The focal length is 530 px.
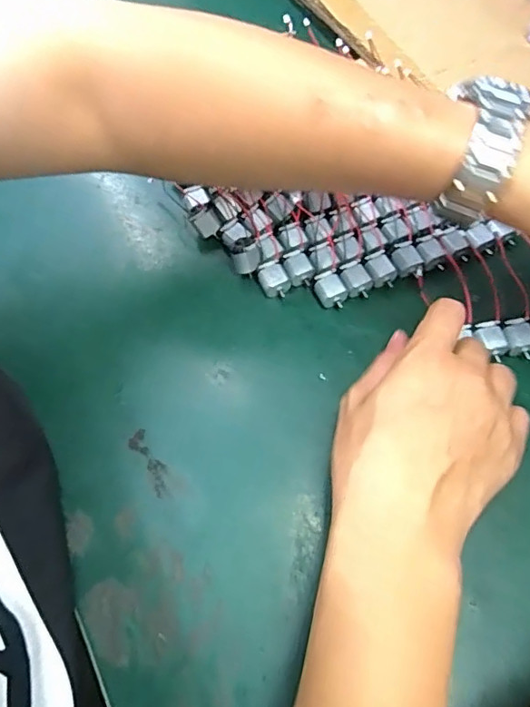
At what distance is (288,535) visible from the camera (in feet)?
0.99

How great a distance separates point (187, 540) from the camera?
303mm

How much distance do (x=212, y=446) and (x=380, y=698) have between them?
0.16 metres

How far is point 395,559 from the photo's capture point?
230 mm

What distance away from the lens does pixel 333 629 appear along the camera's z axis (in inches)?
8.83

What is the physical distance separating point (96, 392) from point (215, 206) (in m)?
0.16

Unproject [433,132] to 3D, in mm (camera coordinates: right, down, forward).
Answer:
(78, -102, 239)

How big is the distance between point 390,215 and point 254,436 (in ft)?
0.63

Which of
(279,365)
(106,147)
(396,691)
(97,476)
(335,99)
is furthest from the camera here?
(279,365)

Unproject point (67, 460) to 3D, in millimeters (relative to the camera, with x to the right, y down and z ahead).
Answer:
(-119, 64, 323)

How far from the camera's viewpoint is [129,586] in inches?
11.56

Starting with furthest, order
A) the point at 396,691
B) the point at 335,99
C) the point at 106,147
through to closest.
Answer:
1. the point at 106,147
2. the point at 335,99
3. the point at 396,691

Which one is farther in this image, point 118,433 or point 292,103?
point 118,433

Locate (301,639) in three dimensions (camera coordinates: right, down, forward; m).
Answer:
(0.019, 0.147, 0.279)

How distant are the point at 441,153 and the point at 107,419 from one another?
0.24 m

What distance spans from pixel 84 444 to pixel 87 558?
2.58 inches

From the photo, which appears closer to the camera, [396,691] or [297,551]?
[396,691]

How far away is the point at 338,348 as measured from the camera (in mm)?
356

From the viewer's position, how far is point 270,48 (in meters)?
0.24

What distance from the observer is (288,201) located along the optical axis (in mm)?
388

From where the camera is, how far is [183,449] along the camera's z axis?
328 mm

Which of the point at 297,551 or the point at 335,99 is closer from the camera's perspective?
the point at 335,99

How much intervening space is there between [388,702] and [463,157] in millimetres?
227
